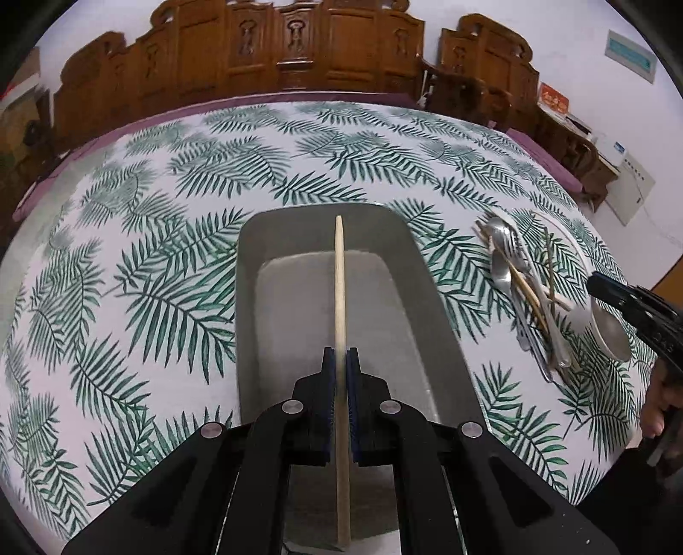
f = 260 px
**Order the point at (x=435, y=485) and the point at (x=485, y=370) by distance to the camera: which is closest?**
The point at (x=435, y=485)

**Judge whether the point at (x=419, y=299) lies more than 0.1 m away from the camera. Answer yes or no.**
Yes

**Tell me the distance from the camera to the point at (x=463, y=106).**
0.659 m

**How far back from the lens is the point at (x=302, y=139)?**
0.367 m

